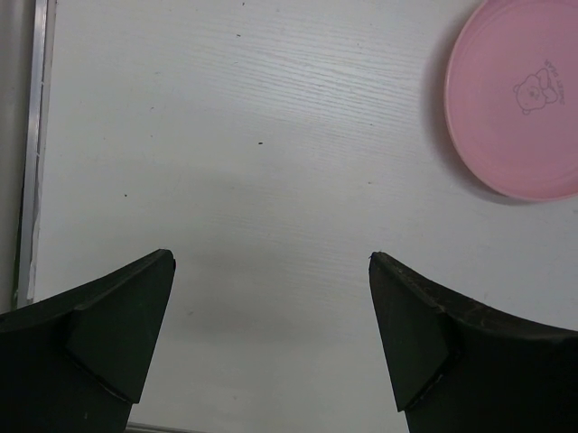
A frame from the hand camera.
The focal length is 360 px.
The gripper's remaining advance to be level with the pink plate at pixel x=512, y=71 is 231 millimeters.
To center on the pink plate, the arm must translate right.
